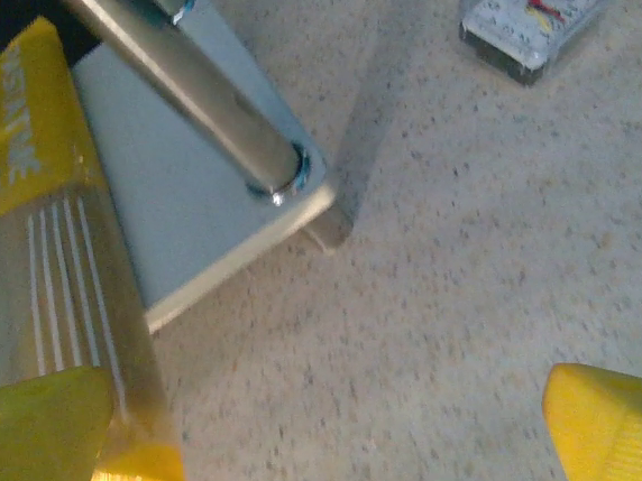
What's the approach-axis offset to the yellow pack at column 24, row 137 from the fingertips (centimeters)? 15.3 centimetres
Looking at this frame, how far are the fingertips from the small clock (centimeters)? 23.1 centimetres
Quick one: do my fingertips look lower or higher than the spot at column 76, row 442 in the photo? higher
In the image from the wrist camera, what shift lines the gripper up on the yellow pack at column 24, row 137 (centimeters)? 15.5 centimetres left, 1.4 centimetres up
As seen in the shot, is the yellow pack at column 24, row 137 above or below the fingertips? above
